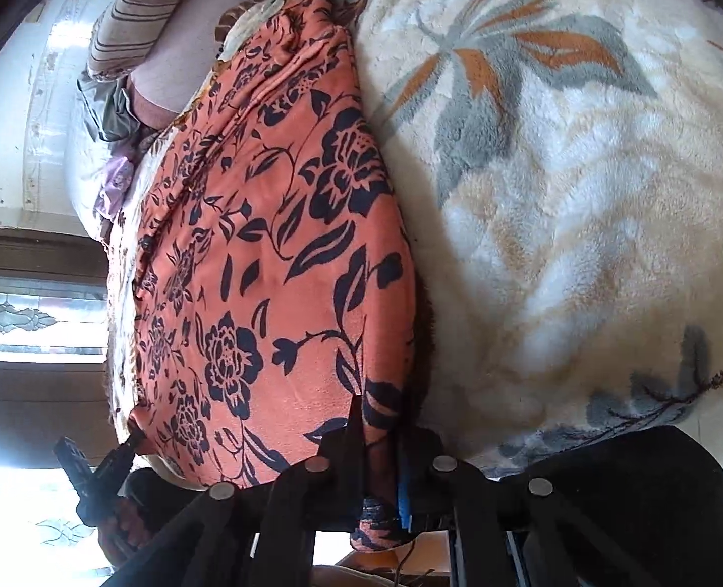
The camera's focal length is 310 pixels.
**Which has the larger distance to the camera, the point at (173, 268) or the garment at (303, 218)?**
point at (173, 268)

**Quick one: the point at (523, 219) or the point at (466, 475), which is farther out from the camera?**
point at (523, 219)

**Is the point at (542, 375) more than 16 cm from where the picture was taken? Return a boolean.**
False

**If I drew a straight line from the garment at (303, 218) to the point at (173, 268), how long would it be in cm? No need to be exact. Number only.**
24

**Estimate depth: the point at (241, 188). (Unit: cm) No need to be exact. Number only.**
21

